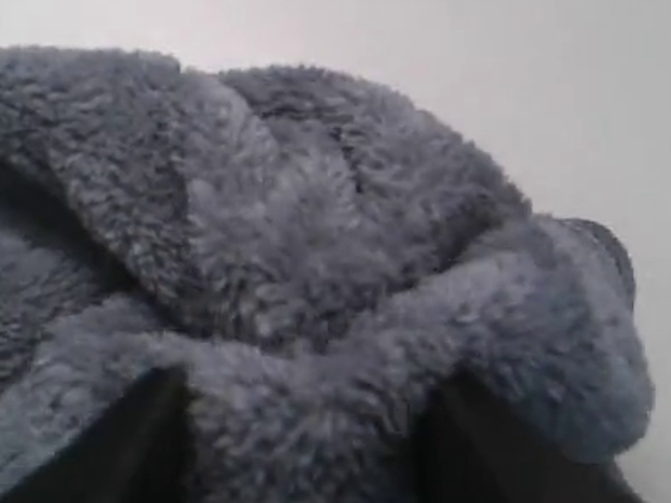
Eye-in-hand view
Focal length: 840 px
- Depth of the spot at pixel (x=613, y=5) from the viewer (cm)? Leave out the unit.
= 27.7
- distance from camera to the spot at pixel (x=555, y=365) (cm)? Leave out the unit.
= 11.2
- Tell me how far into the scene the spot at pixel (x=473, y=52) sits, measured from the camera. (in cm) Leave out the unit.
= 26.4
